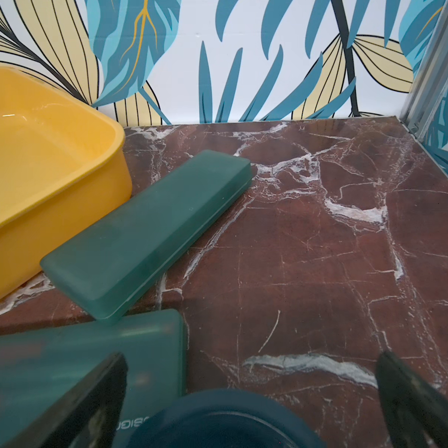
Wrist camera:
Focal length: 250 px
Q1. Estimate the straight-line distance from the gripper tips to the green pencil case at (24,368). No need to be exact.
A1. 16 centimetres

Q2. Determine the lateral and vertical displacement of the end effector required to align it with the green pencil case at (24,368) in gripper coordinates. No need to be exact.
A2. 14 centimetres to the left / 6 centimetres down

